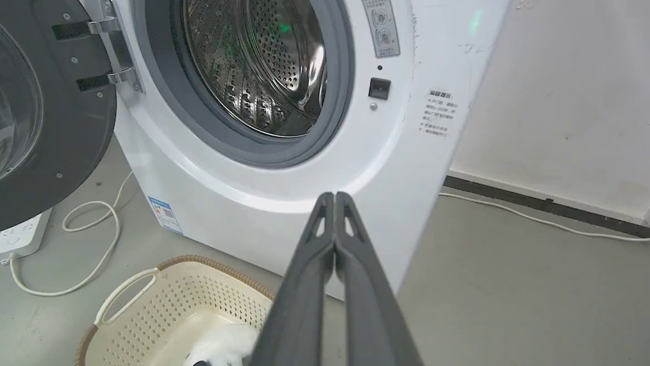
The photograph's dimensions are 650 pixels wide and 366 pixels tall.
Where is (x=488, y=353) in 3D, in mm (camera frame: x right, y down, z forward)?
(329, 346, 536)

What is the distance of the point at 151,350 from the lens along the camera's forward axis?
50.6cm

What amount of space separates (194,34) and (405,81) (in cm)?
39.7

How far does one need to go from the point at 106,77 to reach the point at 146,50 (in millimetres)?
78

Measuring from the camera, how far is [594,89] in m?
0.623

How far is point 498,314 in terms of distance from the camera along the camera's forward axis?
1.958 ft

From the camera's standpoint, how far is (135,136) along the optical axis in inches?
20.60

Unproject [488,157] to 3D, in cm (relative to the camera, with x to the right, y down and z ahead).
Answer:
(49.3, -7.7, 81.9)

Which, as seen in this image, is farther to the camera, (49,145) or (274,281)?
(274,281)

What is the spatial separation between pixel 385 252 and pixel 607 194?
770 millimetres

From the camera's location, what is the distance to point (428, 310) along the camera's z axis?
60.5cm

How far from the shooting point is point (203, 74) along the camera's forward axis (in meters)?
0.510

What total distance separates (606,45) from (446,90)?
0.628m

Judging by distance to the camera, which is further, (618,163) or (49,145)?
(618,163)

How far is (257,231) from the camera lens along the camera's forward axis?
54.6 cm

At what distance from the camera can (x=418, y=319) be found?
0.588 meters

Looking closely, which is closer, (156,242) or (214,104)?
(214,104)

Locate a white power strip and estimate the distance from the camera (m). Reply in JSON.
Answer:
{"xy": [22, 234], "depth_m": 0.695}
